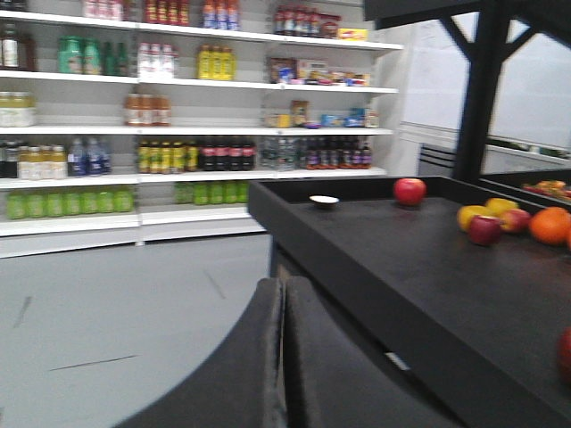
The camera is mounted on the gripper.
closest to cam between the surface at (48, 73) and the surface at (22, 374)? The surface at (22, 374)
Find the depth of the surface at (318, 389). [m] 0.07 m
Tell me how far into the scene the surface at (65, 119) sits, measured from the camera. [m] 2.81 m
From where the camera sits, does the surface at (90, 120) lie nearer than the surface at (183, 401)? No
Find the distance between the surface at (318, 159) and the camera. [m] 3.26 m
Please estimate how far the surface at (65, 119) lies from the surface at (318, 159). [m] 1.70 m
